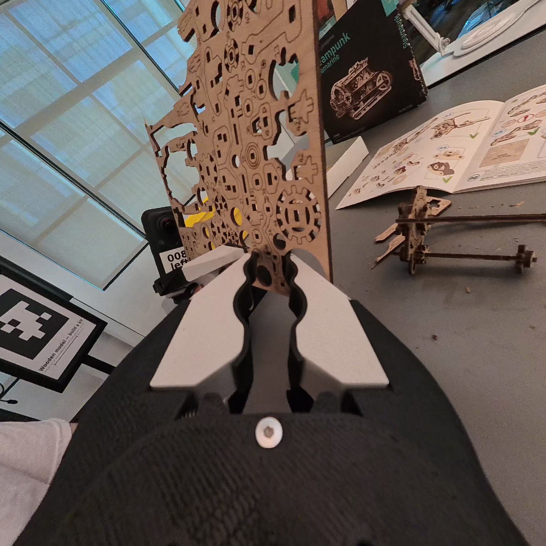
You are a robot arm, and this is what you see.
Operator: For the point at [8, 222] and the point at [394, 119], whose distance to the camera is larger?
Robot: The point at [8, 222].
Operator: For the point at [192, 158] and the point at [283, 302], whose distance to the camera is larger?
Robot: The point at [283, 302].
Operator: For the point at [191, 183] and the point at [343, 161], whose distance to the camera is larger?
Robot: The point at [191, 183].
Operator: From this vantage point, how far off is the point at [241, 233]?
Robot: 16.0 centimeters.
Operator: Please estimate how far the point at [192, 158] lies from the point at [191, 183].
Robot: 297.7 centimeters.
